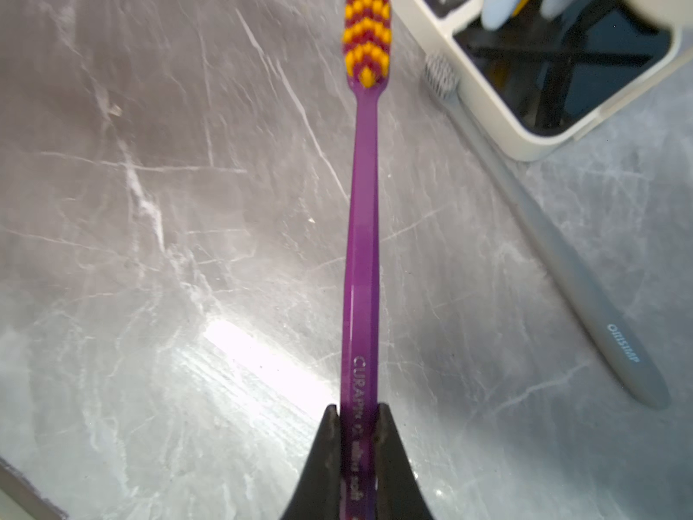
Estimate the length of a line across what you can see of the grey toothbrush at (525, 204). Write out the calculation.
Physical size ≈ 18.6 cm
Endpoints: (427, 57), (661, 408)
Size in the image = √((661 - 427)² + (408 - 57)²) = 422 px
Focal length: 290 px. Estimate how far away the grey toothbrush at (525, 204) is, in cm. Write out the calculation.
Distance from the camera = focal length × physical size / size in the image = 290 × 18.6 / 422 = 12.8 cm
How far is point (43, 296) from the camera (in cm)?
17.1
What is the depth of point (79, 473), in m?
0.162
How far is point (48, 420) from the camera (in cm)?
16.6
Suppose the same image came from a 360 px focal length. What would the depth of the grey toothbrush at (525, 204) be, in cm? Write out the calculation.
Distance from the camera = focal length × physical size / size in the image = 360 × 18.6 / 422 = 15.9 cm
